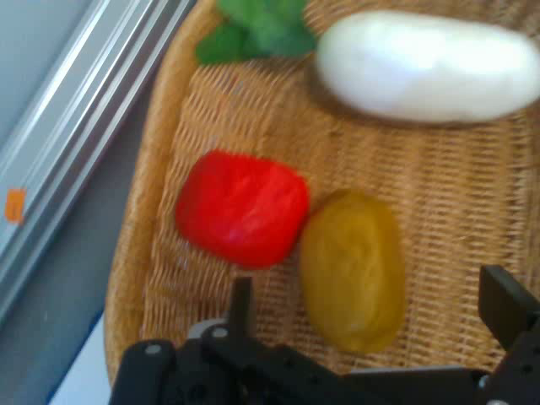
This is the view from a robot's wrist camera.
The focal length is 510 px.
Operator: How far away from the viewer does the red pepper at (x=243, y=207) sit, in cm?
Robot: 28 centimetres
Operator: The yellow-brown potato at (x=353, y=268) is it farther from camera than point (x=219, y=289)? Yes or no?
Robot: No
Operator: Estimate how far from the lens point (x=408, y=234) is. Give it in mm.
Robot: 300 millimetres
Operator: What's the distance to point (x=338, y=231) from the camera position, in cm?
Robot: 26 centimetres
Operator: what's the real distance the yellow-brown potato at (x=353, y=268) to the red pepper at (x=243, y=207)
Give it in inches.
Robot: 3 inches
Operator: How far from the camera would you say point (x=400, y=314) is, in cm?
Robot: 27 centimetres
